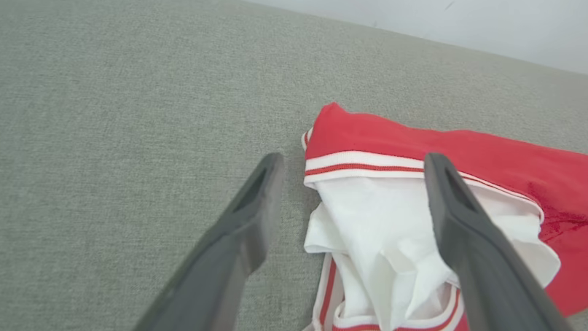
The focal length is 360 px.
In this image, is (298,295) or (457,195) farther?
(298,295)

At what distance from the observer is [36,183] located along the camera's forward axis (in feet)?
0.68

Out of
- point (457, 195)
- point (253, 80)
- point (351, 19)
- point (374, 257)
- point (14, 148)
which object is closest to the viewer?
point (457, 195)

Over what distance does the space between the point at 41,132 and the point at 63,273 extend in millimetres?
92

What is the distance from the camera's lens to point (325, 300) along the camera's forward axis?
0.19m

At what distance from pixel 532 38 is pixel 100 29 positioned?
2.337 ft

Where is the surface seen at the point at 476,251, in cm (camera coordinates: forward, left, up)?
(7.0, -3.7, -1.8)

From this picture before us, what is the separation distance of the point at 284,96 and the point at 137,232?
0.463ft

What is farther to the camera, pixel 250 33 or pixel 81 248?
pixel 250 33

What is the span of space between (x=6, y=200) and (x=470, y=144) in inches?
11.12

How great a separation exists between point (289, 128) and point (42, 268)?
15.5 centimetres

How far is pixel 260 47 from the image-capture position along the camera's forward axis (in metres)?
0.32

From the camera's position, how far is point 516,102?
36.0cm

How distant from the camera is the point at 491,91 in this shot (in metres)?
0.36

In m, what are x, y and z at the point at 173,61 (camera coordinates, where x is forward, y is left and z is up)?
(0.287, 0.095, 0.082)

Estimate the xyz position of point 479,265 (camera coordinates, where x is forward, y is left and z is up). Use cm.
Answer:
(6.8, -3.7, -2.0)

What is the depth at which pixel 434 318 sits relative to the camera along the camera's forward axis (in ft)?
0.56

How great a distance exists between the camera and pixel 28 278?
0.597 feet

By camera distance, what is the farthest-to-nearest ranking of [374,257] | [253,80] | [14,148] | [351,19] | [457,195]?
[351,19]
[253,80]
[14,148]
[374,257]
[457,195]

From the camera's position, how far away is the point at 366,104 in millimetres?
295

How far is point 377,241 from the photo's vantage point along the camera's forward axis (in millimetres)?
178

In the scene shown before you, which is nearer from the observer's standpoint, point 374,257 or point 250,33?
point 374,257

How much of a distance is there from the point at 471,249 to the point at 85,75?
0.28m
